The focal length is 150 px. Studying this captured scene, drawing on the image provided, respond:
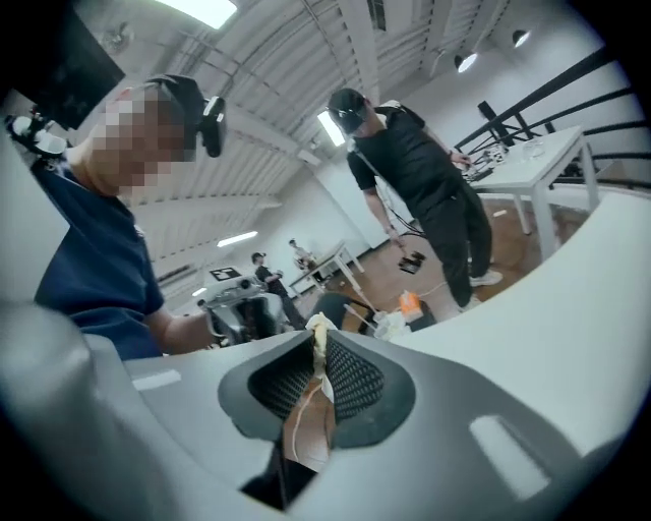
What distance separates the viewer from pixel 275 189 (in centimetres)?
392.6

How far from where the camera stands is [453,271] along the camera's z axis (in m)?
0.749

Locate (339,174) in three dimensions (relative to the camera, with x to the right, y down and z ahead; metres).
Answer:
(0.358, -2.041, 3.535)

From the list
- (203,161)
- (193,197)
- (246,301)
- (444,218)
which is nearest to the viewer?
(246,301)

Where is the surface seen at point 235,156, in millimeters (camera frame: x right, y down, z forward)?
(-1423, -1613, 2006)

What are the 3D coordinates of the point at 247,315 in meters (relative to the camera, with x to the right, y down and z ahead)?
(-0.131, 0.100, 0.237)

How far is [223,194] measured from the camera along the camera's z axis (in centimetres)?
258.5

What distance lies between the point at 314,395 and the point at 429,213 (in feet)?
5.382

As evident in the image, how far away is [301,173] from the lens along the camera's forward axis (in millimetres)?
3885

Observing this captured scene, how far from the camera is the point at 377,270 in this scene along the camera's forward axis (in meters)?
2.673

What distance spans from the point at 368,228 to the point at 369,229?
0.036 meters

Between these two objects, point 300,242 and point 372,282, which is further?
point 300,242

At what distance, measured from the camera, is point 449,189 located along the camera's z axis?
0.592 metres

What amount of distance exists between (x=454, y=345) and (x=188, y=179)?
9.603ft

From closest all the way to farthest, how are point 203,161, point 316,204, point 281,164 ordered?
point 203,161 → point 281,164 → point 316,204

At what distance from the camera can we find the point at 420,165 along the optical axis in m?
0.604

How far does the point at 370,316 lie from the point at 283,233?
4.060 m

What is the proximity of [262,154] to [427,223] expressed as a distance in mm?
2927

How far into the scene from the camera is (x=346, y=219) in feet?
13.007

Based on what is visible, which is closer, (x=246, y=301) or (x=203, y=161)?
(x=246, y=301)

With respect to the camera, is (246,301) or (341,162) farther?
(341,162)

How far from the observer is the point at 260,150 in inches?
89.63

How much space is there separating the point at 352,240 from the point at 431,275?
8.667 ft
